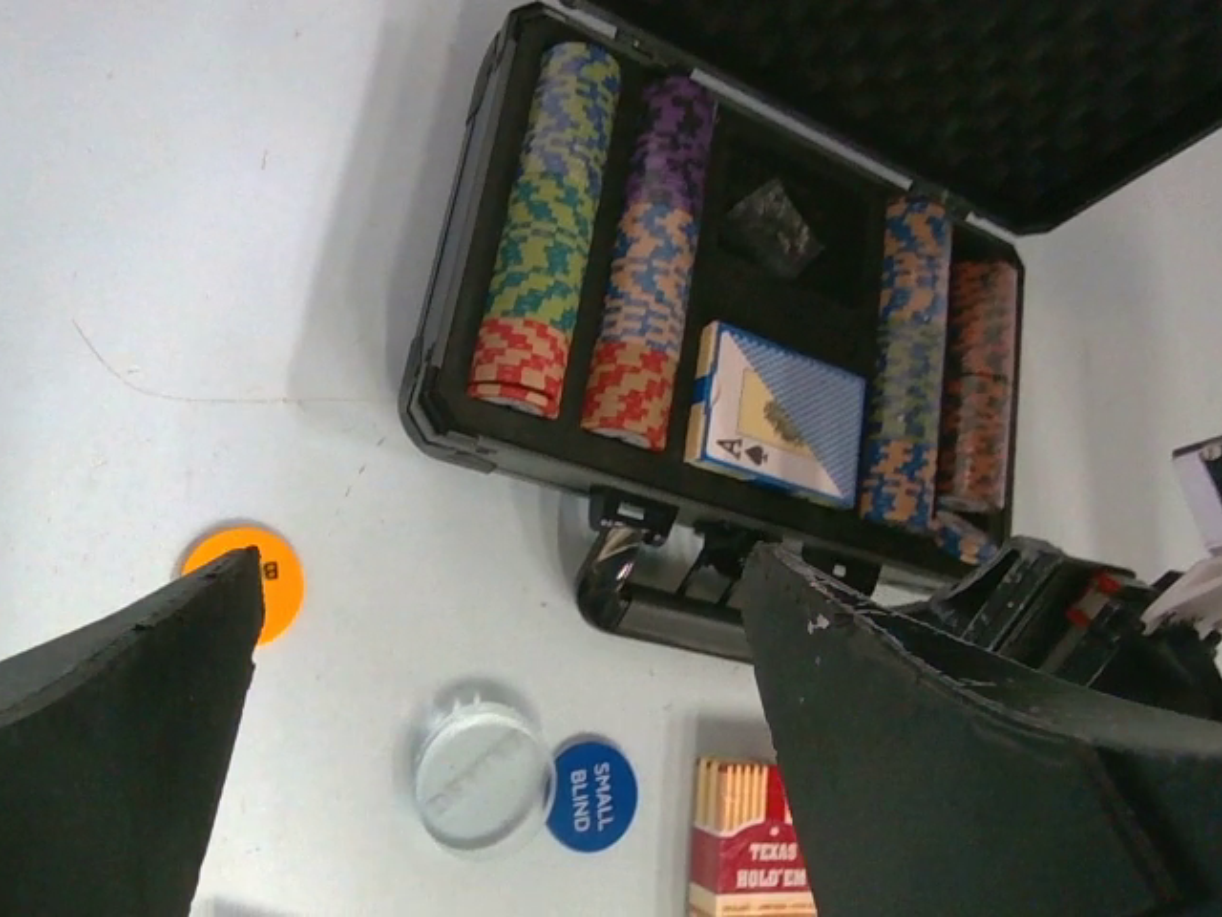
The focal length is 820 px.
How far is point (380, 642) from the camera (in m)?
0.354
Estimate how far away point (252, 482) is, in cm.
34.3
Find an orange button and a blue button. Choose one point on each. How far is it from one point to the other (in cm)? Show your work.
Orange button: pixel (279, 564), depth ≈ 34.2 cm
Blue button: pixel (594, 788), depth ≈ 38.0 cm
Gap in the image plane ≈ 17.4 cm
Depth gap = 38.0 - 34.2 = 3.8 cm
Distance = √(gap in the image plane² + depth gap²) = √(17.4² + 3.8²) = 17.8 cm
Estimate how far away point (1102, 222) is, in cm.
59.8
